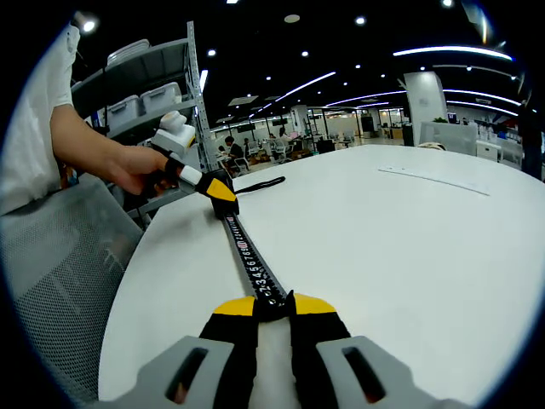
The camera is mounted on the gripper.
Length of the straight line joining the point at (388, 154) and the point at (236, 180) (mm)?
601

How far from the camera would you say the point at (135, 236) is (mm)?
322

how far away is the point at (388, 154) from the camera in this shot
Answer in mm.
579

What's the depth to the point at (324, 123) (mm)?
5350

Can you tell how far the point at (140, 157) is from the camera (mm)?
221

